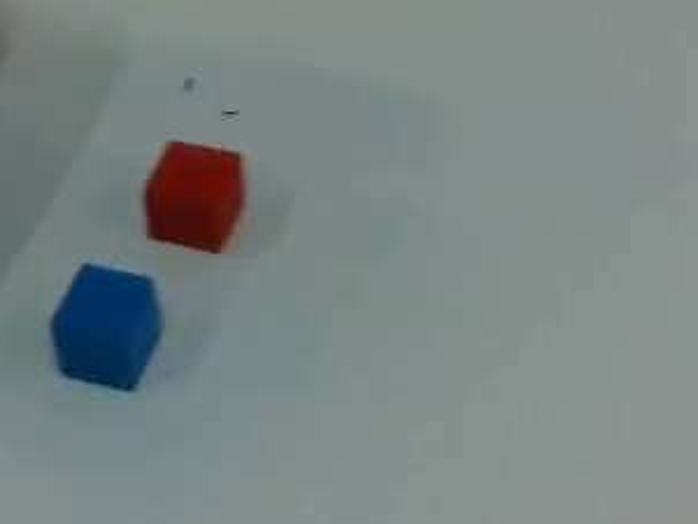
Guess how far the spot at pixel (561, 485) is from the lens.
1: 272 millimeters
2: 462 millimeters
2

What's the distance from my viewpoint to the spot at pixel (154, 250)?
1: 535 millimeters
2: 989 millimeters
1

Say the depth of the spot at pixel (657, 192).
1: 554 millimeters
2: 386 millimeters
1

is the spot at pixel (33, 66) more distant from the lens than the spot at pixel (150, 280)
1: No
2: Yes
2

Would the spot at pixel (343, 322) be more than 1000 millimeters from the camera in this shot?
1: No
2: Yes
1

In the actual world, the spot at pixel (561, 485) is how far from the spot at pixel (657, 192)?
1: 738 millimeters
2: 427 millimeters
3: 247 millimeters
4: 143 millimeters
4

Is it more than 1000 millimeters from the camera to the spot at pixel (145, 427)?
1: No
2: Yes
1

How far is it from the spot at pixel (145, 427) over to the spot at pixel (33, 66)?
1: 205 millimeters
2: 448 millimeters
1

